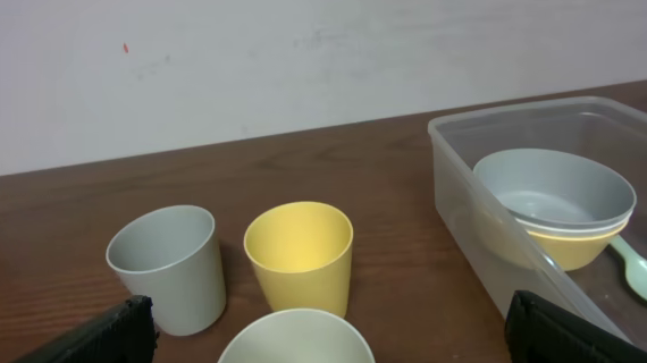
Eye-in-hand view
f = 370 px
Input: Find the distance between the spot at pixel (114, 99) and the camera. [cm] Answer in a sentence.
Output: The distance between the camera and the spot at pixel (114, 99) comes out to 53.6cm.
Input: How much farther than the spot at pixel (607, 179) is the spot at pixel (342, 58) from the camera? [cm] Answer in a sentence.
Output: The distance from the camera to the spot at pixel (342, 58) exceeds that to the spot at pixel (607, 179) by 22.7cm.
Input: does the spot at pixel (49, 177) sit closer to the lens than the spot at pixel (420, 304) does
(yes/no)
Output: no
Input: Checking: how far is the spot at pixel (263, 68) from my camera right now? [cm] Answer in a sentence.
Output: The estimated depth of the spot at pixel (263, 68) from the camera is 53.9cm.
Input: For this image, determine the depth of the spot at pixel (471, 18). [cm] Answer in a sentence.
Output: Looking through the camera, the spot at pixel (471, 18) is about 53.6cm away.
